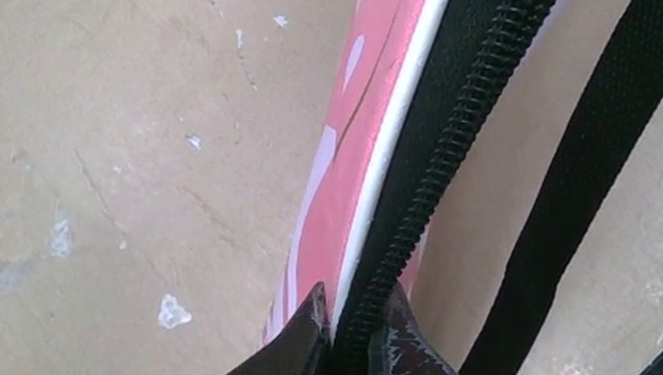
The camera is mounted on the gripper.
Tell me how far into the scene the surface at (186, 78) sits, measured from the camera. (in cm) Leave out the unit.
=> 33.8
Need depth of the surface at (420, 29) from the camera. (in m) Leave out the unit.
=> 0.095
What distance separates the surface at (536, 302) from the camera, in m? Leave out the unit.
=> 0.302
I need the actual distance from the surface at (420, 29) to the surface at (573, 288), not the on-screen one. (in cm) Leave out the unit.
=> 23.4
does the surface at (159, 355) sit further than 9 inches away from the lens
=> yes
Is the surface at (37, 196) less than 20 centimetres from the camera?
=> no
